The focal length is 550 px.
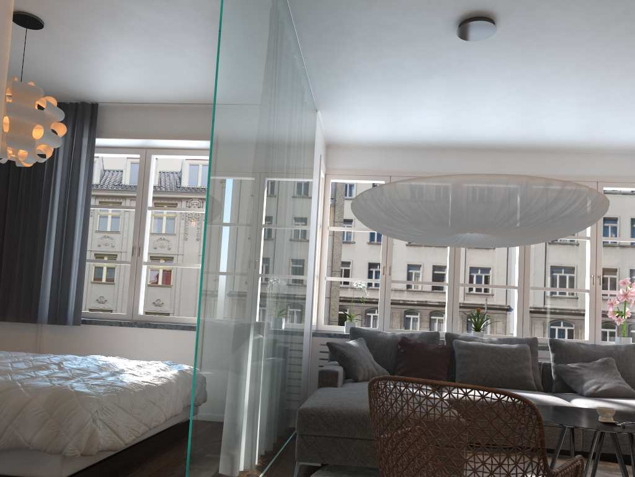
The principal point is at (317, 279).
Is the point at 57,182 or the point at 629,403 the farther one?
the point at 57,182

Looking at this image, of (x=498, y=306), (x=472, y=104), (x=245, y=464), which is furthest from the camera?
(x=498, y=306)

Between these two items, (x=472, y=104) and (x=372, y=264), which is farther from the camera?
(x=372, y=264)

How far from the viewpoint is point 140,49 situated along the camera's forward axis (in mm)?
3963

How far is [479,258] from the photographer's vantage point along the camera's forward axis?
5765 centimetres

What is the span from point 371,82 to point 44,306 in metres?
3.42

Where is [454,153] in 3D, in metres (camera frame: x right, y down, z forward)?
(1.42, -1.32, 5.70)

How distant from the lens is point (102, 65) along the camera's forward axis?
14.0ft

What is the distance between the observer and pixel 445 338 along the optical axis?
16.4 feet

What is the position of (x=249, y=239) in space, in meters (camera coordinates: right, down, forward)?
(-0.32, -0.19, 2.60)

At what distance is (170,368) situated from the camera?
3.84 metres

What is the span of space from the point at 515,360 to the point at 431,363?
0.70m

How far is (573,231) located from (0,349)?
191 inches

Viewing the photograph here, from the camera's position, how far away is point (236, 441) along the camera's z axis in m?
2.53

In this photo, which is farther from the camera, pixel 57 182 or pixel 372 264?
pixel 372 264

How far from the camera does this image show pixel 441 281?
59185mm

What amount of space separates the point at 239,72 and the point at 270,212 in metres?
0.91

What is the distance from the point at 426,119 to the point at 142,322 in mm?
3226

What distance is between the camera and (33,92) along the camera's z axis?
3.46 metres

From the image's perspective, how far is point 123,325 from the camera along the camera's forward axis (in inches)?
194

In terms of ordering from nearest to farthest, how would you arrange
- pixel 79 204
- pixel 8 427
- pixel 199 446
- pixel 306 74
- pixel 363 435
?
pixel 199 446
pixel 8 427
pixel 363 435
pixel 306 74
pixel 79 204

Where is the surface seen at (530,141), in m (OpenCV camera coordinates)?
(2.09, -1.35, 5.39)

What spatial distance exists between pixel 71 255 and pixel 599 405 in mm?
4479
